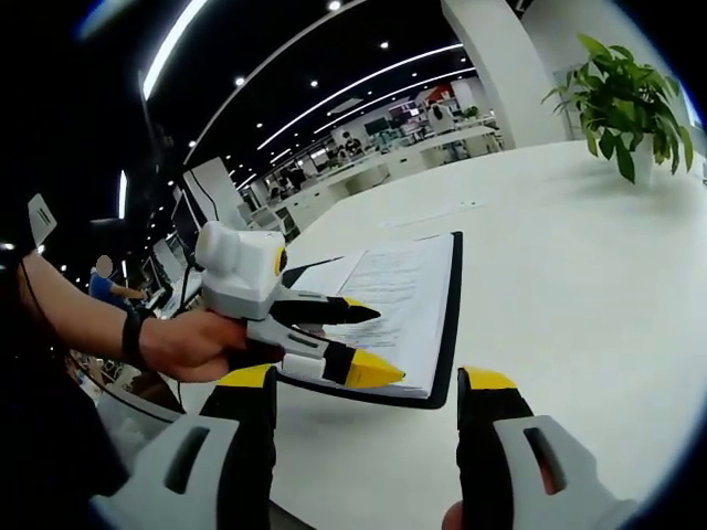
The point at x=538, y=314 to the point at x=176, y=157, how far in centimeters? Leave out the unit. 515.6
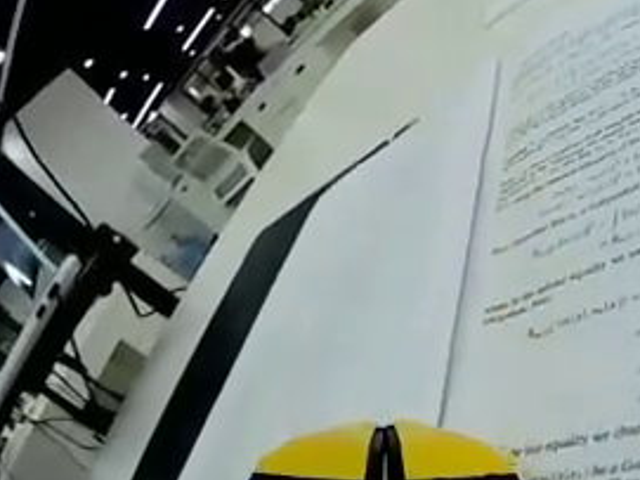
The point at x=310, y=367 to the point at x=17, y=379, how far in centimeters? Leave out the unit. 36.8
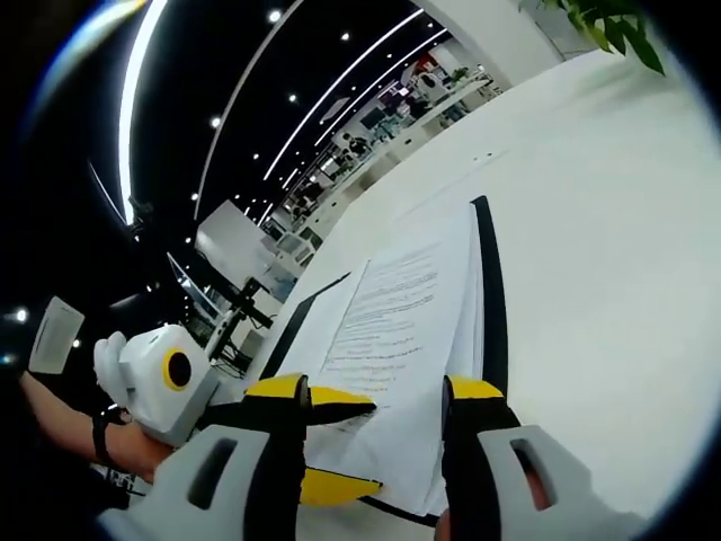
The point at x=384, y=389 to the point at x=197, y=284, how far in centimeters? Leave out the unit. 58.6
